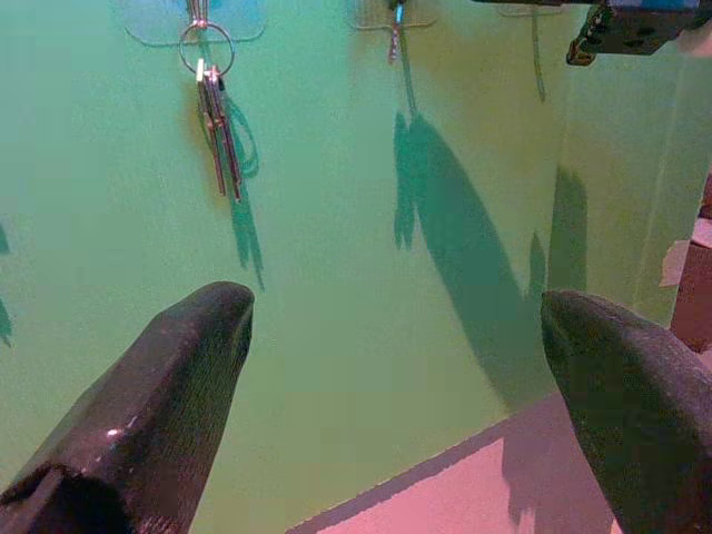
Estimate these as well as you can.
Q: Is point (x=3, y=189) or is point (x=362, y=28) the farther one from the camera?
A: point (x=362, y=28)
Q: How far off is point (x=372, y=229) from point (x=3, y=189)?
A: about 0.161 meters
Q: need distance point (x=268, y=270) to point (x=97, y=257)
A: about 0.075 meters
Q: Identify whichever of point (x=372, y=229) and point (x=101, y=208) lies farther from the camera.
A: point (x=372, y=229)
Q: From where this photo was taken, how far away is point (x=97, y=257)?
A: about 0.190 meters
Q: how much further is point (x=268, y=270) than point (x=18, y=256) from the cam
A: about 0.051 meters
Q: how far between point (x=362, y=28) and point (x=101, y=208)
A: about 0.140 meters
